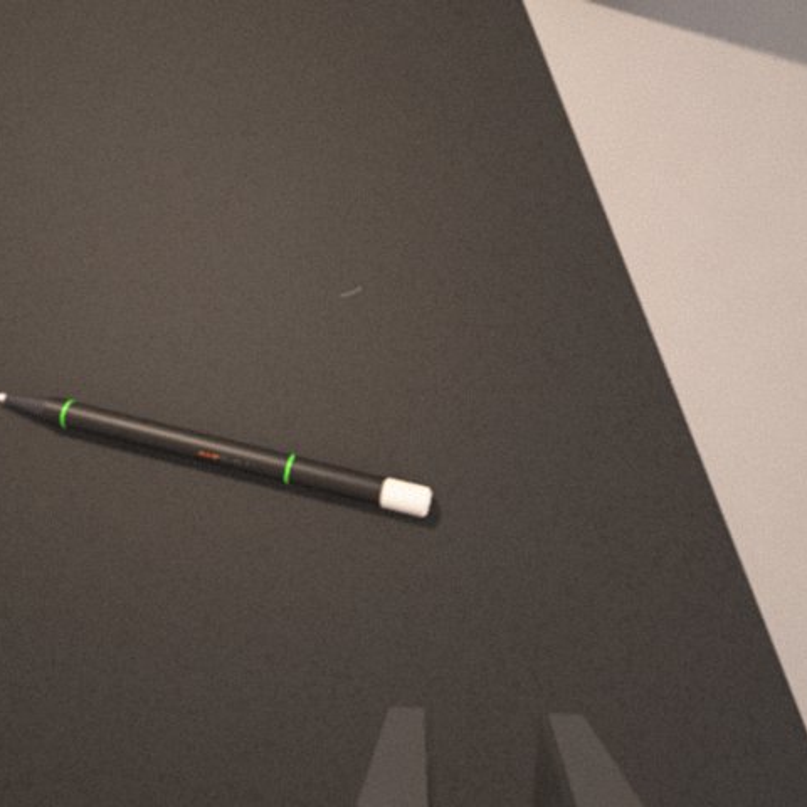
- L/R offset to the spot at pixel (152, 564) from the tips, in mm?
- Should be 81 millimetres left.
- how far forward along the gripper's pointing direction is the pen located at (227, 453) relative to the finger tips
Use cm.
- Approximately 13.2 centimetres.
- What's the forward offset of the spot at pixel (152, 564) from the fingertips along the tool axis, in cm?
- Something like 12.5 centimetres.
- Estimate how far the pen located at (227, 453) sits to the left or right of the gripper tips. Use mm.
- Around 60 millimetres left.
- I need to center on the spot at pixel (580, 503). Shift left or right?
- My answer: right.
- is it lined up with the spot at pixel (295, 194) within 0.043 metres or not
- nope
